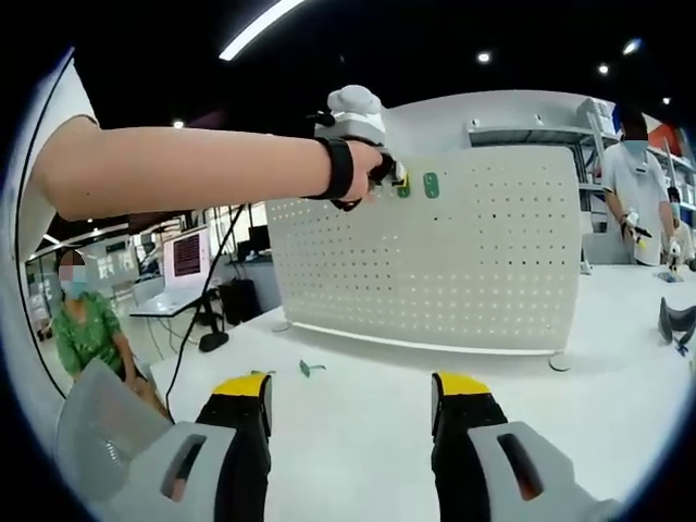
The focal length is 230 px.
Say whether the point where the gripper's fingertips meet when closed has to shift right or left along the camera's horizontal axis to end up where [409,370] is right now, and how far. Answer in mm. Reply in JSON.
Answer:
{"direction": "right", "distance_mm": 92}

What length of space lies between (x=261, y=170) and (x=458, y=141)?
2.84 m

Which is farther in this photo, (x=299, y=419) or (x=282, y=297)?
(x=282, y=297)

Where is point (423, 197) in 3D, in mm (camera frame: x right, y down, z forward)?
(125, -125, 372)

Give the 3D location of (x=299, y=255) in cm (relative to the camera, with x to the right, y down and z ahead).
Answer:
(-12.9, -3.6, 56.4)

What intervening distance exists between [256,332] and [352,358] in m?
0.33

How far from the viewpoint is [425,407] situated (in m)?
0.28

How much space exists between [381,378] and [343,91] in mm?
427

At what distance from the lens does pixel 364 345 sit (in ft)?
1.61

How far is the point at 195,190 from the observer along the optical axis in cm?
12.8

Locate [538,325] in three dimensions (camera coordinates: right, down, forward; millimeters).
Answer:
(336, 101, 303)

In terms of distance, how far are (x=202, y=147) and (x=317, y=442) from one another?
1.118 feet

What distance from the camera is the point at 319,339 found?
0.54 metres

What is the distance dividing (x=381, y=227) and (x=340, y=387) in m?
0.30

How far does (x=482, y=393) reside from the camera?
0.07m

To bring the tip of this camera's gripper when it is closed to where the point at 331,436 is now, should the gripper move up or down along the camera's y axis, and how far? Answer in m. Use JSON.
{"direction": "down", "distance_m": 0.169}

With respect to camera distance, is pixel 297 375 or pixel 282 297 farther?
pixel 282 297

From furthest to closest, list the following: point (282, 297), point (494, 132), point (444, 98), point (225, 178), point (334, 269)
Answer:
point (444, 98), point (494, 132), point (282, 297), point (334, 269), point (225, 178)

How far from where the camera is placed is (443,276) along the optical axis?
15.28 inches

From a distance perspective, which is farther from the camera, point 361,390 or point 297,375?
point 297,375

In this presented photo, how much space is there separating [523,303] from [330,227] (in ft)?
1.37

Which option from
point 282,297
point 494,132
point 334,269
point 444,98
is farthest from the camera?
point 444,98

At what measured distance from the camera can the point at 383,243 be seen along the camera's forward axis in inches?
17.14

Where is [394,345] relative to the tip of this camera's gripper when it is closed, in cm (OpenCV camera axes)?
(8.0, 10.8, 34.4)

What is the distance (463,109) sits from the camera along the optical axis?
6.704 ft

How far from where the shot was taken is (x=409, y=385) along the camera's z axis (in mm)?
336

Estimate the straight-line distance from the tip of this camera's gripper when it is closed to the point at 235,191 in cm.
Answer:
14.9
